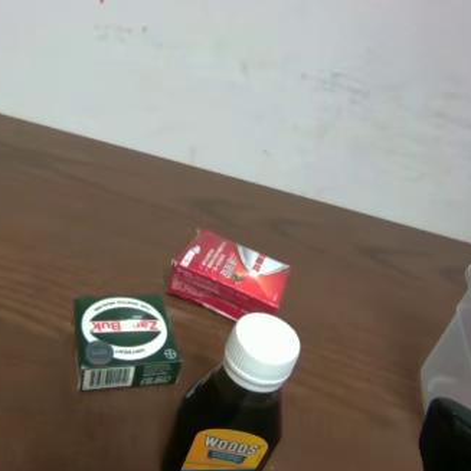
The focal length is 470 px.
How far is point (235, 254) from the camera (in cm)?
39.0
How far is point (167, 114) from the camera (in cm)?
56.5
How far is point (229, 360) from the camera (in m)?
0.20
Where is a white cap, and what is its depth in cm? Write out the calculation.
Pixel: (264, 344)
Opposite edges: (243, 387), (278, 318)
Size in the image = sqrt((278 - 243)^2 + (387 - 318)^2) = 77 px
True size: about 3.4 cm
Distance from the camera = focal length * true size / size in the image = 470 * 3.4 / 77 = 20.8 cm
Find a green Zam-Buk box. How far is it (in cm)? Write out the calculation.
Pixel: (126, 344)
Opposite edges: (77, 344), (173, 338)
Size in the image = sqrt((173 - 77)^2 + (344 - 338)^2) = 96 px
True size: about 6.1 cm
Distance from the camera = focal length * true size / size in the image = 470 * 6.1 / 96 = 29.9 cm
